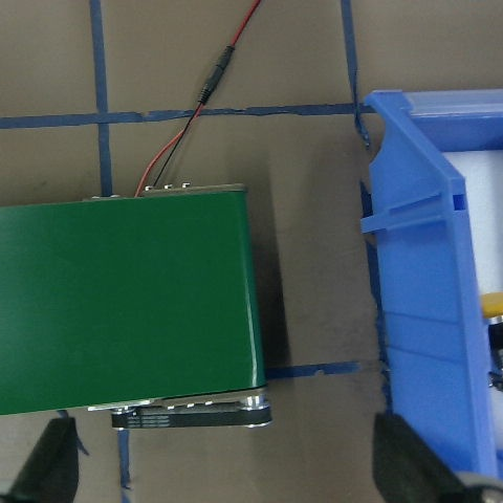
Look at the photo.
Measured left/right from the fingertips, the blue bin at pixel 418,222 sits 0.155 m to the right.
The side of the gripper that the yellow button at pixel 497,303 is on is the right.
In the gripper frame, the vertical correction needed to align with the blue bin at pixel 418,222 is 0.057 m up.
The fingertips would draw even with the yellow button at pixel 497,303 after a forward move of 0.236 m.
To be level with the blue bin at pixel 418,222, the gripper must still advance 0.200 m.
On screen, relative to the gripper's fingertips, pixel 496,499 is lower.
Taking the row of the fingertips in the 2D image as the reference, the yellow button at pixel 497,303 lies above it.
